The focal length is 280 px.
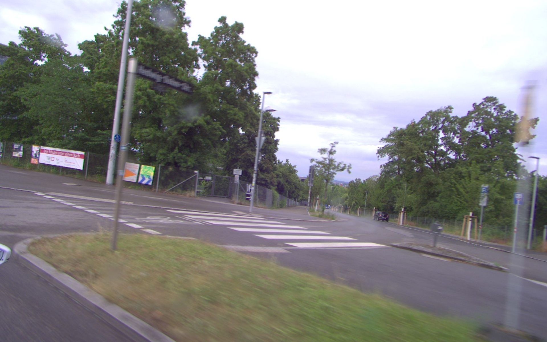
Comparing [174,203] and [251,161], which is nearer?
[174,203]

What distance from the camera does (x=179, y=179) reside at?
17366 millimetres

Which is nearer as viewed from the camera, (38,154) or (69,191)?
(69,191)

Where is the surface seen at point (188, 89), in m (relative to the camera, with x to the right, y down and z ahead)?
(-1.50, -1.48, 4.86)

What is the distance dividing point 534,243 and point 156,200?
76.6ft

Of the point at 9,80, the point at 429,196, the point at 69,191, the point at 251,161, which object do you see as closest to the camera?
the point at 69,191

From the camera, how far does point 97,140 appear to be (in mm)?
15972

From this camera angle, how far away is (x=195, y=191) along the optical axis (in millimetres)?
18462

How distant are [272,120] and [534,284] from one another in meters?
30.9

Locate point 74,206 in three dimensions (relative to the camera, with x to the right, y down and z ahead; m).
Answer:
(-6.17, 0.83, 8.68)

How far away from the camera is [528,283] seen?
7191mm

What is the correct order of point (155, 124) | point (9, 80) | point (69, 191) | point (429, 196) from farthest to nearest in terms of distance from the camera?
point (429, 196) > point (9, 80) > point (155, 124) > point (69, 191)

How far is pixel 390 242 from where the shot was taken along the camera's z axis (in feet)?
37.6

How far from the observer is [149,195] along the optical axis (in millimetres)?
14317

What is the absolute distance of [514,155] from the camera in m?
31.2

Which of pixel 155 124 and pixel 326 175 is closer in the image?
pixel 155 124

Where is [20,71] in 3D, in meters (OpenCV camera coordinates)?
(-16.77, -6.78, 18.51)

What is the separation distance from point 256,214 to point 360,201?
5248 cm

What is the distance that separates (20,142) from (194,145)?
1316cm

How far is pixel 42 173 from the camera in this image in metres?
16.9

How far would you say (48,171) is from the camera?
17495 millimetres

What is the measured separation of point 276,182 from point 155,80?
27.6 meters

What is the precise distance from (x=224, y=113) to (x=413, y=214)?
36286 mm
